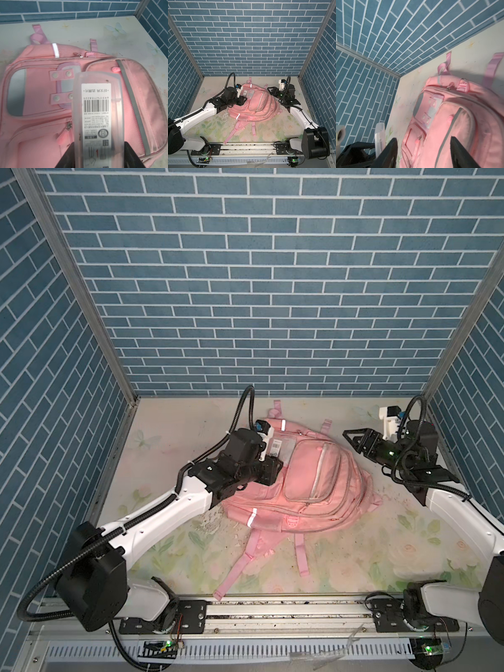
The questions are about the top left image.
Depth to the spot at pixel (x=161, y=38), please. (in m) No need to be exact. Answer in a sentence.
In camera coordinates, the spot at pixel (x=161, y=38) has a depth of 0.52 m.

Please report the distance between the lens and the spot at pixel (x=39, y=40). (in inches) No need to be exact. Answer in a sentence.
Relative to the camera, the spot at pixel (x=39, y=40) sits at a depth of 15 in.

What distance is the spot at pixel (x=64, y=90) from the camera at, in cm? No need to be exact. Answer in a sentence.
Seen from the camera, the spot at pixel (x=64, y=90) lies at a depth of 24 cm.

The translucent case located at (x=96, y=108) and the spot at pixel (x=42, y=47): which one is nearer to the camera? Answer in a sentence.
Of the translucent case located at (x=96, y=108) and the spot at pixel (x=42, y=47), nearest the camera position is the translucent case located at (x=96, y=108).

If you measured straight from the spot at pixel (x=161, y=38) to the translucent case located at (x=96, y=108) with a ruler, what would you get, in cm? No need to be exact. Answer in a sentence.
distance from the spot at pixel (x=161, y=38) to the translucent case located at (x=96, y=108) is roughly 71 cm

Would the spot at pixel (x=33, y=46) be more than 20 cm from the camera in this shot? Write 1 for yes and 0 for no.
1

